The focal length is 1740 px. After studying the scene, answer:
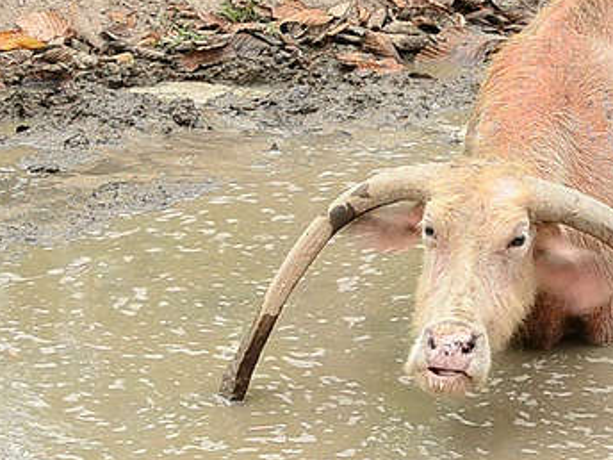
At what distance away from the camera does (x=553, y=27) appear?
23.2 feet

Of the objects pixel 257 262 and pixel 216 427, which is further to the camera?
pixel 257 262

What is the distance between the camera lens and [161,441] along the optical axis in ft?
18.9

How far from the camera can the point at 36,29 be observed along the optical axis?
10.1 m

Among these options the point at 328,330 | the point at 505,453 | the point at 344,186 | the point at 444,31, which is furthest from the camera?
the point at 444,31

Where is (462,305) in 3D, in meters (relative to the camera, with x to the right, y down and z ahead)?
(0.50, 0.24, 5.57)

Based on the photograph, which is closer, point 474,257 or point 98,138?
point 474,257

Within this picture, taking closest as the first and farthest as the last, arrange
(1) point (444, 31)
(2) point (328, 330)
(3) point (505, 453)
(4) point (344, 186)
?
1. (3) point (505, 453)
2. (2) point (328, 330)
3. (4) point (344, 186)
4. (1) point (444, 31)

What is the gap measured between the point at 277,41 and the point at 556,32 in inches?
131

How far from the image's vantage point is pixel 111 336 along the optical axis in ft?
21.8

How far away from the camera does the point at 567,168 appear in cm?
645

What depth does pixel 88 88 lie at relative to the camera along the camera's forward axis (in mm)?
9507

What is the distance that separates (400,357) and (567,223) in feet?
3.10

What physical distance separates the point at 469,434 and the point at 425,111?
3.83m

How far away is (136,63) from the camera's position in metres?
9.90

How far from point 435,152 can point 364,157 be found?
0.37m

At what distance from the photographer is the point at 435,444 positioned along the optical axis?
5.75 m

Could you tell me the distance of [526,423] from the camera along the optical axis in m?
5.94

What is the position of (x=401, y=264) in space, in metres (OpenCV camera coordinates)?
(0.41, 0.15, 7.42)

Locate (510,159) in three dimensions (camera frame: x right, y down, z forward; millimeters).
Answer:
(743, -256, 6315)

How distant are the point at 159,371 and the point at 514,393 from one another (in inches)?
50.4

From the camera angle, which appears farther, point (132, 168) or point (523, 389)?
point (132, 168)

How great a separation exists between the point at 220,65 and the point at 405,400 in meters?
4.28
